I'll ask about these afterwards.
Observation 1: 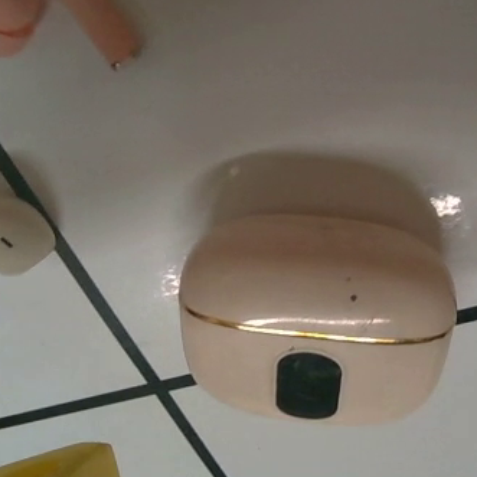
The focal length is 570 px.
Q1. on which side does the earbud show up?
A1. left

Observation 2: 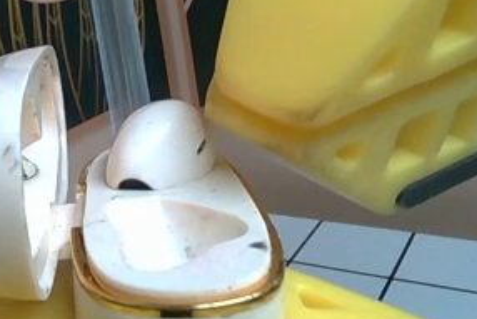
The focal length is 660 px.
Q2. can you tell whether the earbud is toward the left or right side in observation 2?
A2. left

